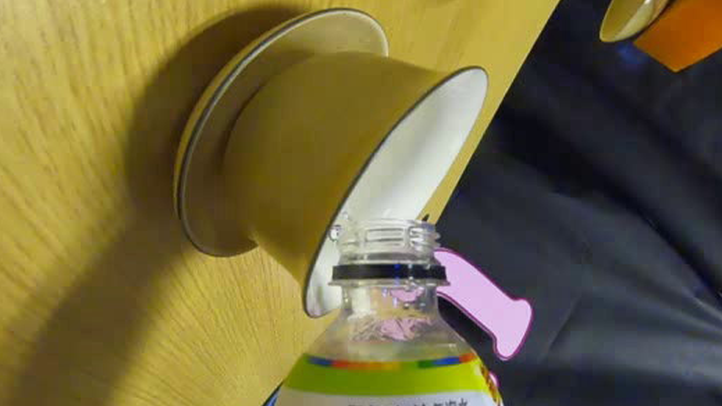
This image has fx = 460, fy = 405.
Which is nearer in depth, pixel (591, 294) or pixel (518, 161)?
Pixel (591, 294)

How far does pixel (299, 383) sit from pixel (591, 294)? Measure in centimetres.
87.7 cm

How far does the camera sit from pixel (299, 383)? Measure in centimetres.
9.1 cm

